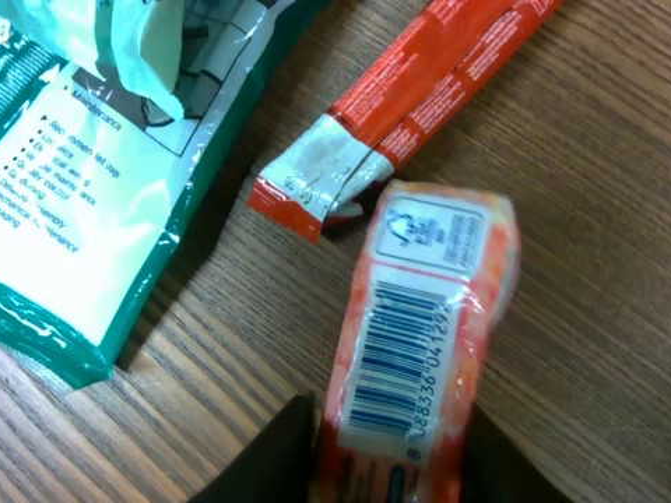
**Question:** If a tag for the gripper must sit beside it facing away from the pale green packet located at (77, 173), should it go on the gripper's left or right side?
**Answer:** right

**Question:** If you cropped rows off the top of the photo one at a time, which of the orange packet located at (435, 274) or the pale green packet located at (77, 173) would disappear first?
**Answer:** the pale green packet

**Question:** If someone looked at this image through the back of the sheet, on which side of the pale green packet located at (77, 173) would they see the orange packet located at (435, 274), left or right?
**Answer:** left

